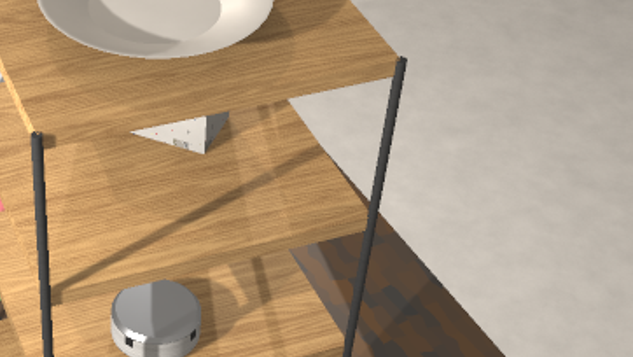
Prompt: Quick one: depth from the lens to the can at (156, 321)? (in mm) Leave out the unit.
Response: 1162

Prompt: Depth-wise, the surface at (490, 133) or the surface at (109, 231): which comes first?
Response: surface at (109, 231)

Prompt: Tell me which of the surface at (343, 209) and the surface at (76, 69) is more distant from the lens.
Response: surface at (343, 209)

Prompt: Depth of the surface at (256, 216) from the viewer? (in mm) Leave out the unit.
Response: 1096

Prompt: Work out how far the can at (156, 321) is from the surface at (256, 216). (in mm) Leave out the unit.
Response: 153

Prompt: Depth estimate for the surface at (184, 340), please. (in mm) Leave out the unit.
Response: 1159

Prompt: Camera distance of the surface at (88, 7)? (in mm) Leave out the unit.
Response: 1015

